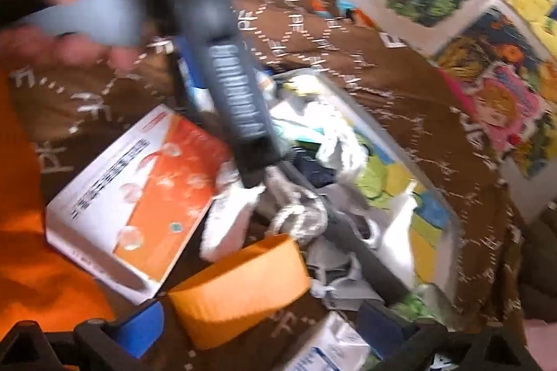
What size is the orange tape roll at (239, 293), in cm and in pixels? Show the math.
True span ≈ 8.9 cm
Opposite edges: (181, 325), (302, 256)
Span in pixels = √((302 − 181)² + (325 − 256)²) = 139 px
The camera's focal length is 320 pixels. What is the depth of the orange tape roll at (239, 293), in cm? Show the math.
Distance from the camera = focal length × true span / span in pixels = 320 × 8.9 / 139 = 20.5 cm
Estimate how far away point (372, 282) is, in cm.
30.0
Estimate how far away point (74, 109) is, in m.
0.204
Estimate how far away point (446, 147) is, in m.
0.519
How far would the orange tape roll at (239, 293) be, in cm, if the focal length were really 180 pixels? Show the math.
Distance from the camera = focal length × true span / span in pixels = 180 × 8.9 / 139 = 11.5 cm
